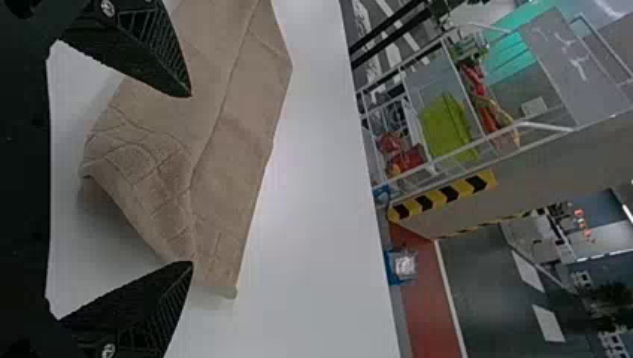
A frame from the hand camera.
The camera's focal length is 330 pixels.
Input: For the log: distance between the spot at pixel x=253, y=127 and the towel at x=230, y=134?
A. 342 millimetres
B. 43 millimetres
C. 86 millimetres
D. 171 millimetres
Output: B
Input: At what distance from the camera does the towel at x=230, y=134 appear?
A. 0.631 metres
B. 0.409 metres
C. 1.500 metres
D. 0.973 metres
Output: B
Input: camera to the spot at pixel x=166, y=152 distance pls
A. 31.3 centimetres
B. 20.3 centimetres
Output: A
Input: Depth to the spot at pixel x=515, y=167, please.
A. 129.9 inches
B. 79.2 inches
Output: B
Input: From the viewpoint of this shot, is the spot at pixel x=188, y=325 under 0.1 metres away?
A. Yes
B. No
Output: B
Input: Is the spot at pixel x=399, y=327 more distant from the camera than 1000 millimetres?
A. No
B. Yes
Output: B
